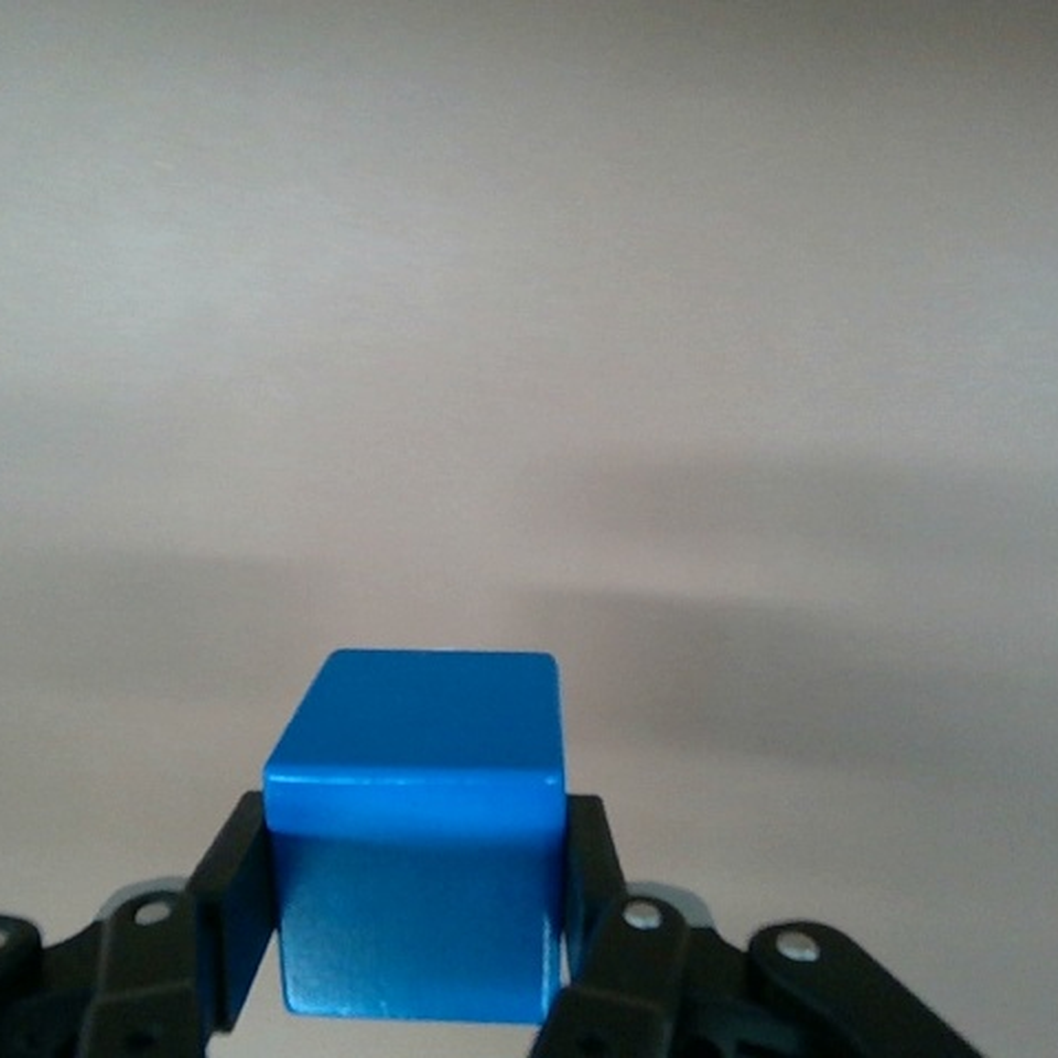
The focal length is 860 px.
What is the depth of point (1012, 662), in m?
0.33
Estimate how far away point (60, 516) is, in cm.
35.0
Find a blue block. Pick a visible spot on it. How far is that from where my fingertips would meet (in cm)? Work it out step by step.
Where the fingertips would meet: at (427, 843), depth ≈ 16.4 cm
Blue block: at (417, 862), depth ≈ 13.9 cm
Ahead = object depth − fingertip depth = 13.9 − 16.4 = -2.5 cm
Right of the fingertips ≈ 0.0 cm
Down from the fingertips ≈ -0.6 cm
Straight-line distance = √(ahead² + right² + down²) = √((-2.5)² + 0.0² + (-0.6)²) = 2.6 cm
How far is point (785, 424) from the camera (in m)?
0.32
